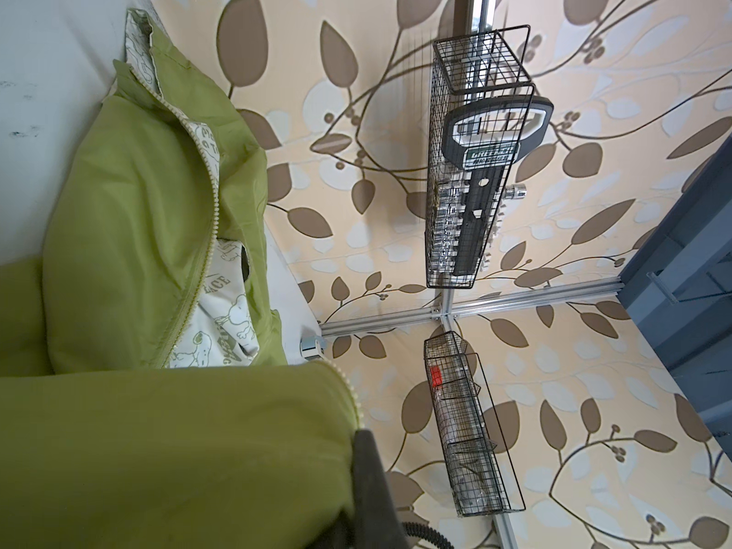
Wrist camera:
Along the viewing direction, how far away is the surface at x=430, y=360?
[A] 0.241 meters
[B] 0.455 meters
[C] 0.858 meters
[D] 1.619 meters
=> [C]
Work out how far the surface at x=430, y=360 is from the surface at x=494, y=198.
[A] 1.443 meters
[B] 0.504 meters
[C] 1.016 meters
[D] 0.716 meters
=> [B]
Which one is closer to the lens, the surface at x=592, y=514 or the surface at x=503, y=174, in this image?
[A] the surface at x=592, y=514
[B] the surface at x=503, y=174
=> [B]
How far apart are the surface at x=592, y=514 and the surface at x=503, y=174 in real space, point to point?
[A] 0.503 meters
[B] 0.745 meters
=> [B]
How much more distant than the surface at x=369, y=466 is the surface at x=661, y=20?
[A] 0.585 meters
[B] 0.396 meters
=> [B]
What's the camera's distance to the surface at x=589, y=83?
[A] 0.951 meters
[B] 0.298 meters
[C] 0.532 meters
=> [C]
